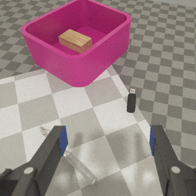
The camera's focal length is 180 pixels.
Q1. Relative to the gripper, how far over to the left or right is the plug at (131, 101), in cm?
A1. Probably 2.7cm to the right.

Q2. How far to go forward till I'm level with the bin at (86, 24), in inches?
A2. About 13.1in along the axis.

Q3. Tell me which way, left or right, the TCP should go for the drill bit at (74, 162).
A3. Should be left.

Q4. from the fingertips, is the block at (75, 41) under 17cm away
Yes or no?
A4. No.

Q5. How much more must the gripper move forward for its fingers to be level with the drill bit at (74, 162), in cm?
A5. About 5.1cm along the axis.

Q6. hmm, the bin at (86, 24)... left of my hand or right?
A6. left

